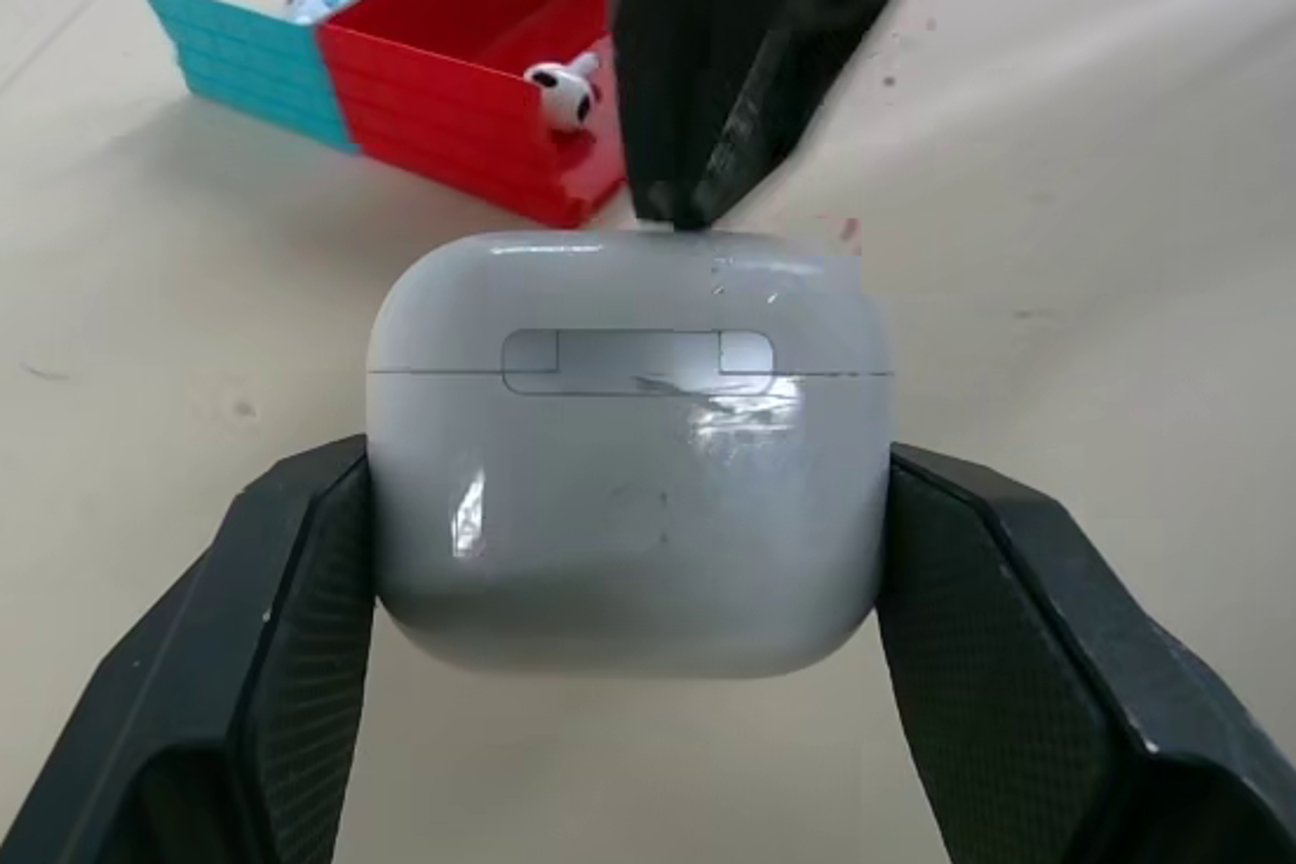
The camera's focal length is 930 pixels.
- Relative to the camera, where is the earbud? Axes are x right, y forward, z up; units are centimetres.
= (0.2, 21.0, 7.3)
